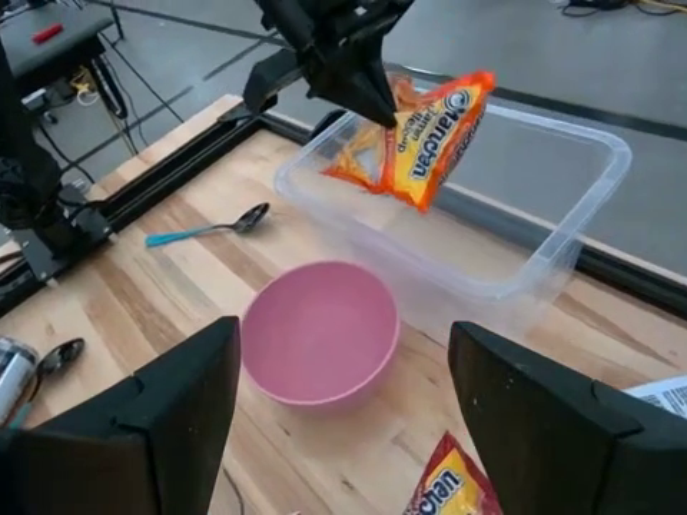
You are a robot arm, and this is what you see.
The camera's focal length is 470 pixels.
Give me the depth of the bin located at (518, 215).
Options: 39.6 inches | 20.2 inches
20.2 inches
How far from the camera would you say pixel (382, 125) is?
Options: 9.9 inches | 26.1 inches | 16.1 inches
16.1 inches
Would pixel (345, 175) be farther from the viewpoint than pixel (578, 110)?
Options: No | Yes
No
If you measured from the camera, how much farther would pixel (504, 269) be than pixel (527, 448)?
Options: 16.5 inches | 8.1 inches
16.5 inches
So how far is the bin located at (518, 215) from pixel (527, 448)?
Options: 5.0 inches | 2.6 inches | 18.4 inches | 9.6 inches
18.4 inches
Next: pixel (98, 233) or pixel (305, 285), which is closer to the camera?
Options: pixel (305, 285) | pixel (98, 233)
pixel (305, 285)
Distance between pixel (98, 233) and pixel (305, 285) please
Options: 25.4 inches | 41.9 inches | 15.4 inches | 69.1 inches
15.4 inches
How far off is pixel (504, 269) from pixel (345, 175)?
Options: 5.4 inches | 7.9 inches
7.9 inches
